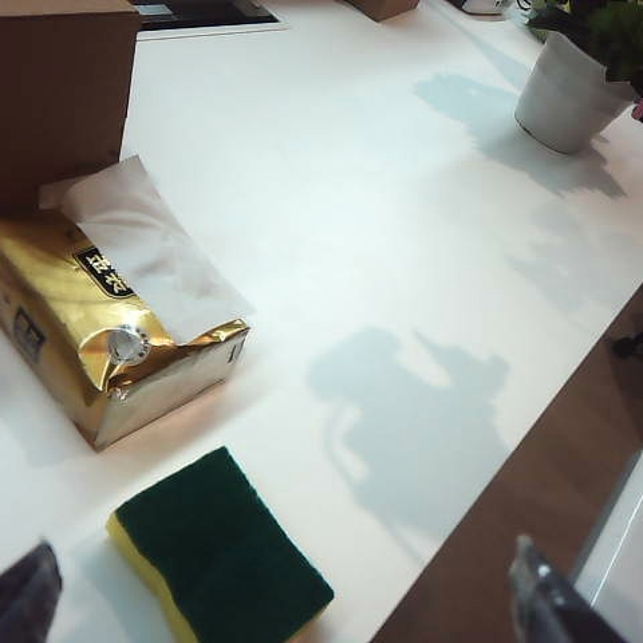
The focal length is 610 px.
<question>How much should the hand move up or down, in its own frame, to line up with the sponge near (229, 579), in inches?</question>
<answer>6.9 in down.</answer>
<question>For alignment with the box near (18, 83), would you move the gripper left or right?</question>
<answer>Left.</answer>
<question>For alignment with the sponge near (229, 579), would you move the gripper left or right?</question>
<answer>Left.</answer>
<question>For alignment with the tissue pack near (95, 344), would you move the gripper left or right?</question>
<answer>Left.</answer>
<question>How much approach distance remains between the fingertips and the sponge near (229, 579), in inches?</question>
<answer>5.4 in.</answer>
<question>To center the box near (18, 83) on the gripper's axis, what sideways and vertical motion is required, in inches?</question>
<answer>6.1 in left, then 1.4 in up.</answer>
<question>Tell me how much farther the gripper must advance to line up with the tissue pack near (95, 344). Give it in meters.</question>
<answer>0.210 m.</answer>
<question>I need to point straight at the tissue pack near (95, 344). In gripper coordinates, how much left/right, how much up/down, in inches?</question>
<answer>4.9 in left, then 3.4 in down.</answer>
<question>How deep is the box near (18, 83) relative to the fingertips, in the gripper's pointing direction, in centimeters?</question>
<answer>25.7 cm.</answer>
